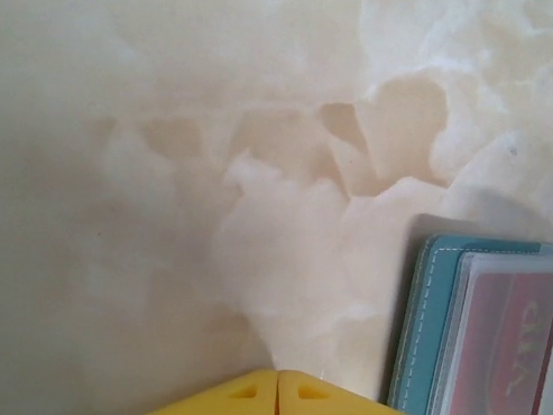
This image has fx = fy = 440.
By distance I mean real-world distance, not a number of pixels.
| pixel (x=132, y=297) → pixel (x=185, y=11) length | 4.8 cm |
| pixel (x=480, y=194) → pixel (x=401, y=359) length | 5.2 cm |
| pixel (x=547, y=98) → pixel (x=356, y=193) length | 8.2 cm |
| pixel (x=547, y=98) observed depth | 13.7 cm |
